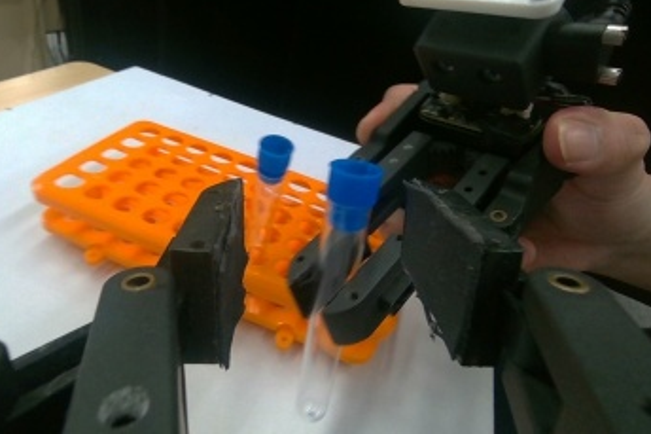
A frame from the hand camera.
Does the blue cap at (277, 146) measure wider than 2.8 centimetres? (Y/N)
N
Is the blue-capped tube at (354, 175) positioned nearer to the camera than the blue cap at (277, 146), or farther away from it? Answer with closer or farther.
closer
